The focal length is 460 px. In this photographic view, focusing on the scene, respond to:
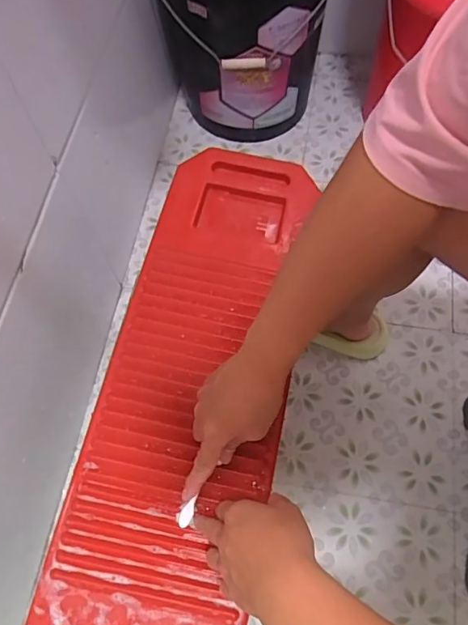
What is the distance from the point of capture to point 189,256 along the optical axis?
0.563 m

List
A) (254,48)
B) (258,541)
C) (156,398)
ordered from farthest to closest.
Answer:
(254,48), (156,398), (258,541)

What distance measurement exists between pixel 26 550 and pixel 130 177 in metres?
0.682

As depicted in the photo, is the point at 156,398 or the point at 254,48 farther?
the point at 254,48

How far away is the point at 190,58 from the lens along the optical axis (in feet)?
2.894

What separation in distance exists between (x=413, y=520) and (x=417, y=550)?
42 millimetres

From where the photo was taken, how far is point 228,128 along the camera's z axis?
1.016m

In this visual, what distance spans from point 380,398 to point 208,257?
0.397m

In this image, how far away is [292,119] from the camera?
102.3cm

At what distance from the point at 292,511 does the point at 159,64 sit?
94.8cm

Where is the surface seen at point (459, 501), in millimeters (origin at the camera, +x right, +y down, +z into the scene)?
(348, 294, 680)

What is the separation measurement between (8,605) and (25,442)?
0.775ft

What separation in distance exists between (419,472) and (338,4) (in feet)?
3.185

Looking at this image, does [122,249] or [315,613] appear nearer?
[315,613]

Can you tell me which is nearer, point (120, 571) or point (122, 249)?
point (120, 571)

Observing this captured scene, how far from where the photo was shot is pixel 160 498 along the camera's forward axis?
43.7 cm

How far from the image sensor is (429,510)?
0.674 metres

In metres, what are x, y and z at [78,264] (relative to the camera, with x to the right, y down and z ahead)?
(-0.260, -0.076, 0.771)

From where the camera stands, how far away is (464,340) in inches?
31.40

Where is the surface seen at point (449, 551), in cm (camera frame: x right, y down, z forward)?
(32.0, 35.6, 64.7)

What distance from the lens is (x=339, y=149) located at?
1031 mm

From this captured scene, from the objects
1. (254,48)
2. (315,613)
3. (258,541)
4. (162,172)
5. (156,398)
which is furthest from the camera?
(162,172)

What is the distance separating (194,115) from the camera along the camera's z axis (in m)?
1.061
